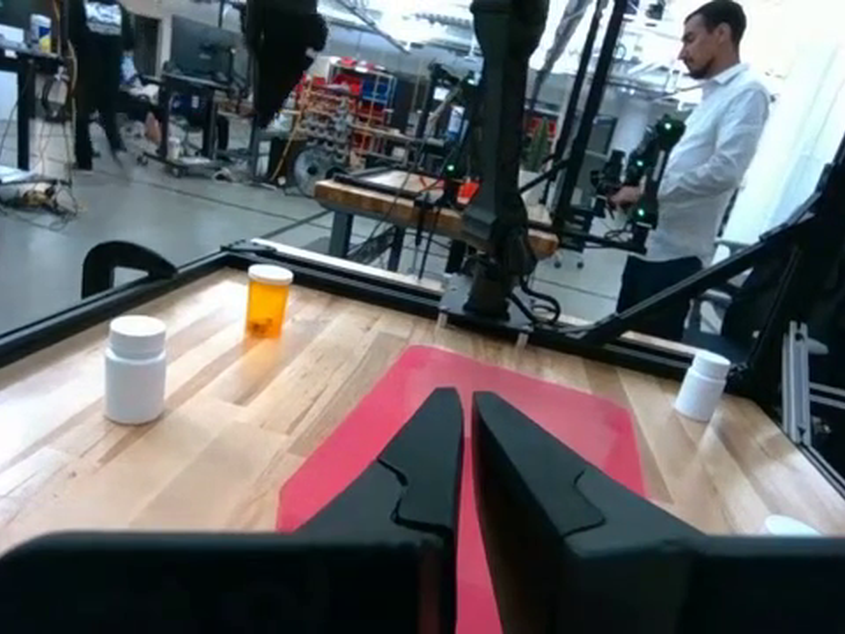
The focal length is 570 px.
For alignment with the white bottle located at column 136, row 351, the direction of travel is left.
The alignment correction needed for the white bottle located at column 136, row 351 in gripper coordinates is 207mm left and 97mm down.
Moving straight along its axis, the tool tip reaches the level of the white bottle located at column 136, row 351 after 265mm.
